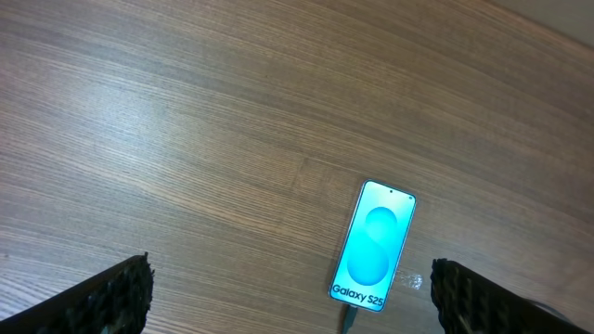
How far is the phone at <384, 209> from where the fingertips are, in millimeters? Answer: 287 mm
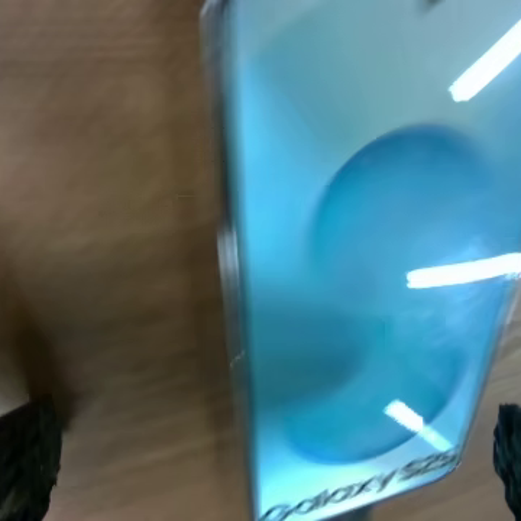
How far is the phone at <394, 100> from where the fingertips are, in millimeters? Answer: 66 mm
